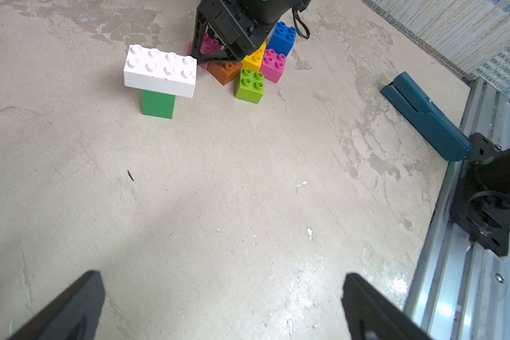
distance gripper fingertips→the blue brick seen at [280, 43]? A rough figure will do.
Approximately 320 mm
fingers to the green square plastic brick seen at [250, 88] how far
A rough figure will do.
Approximately 239 mm
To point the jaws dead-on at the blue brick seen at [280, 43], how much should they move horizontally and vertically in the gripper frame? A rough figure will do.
74 mm to the right; 47 mm up
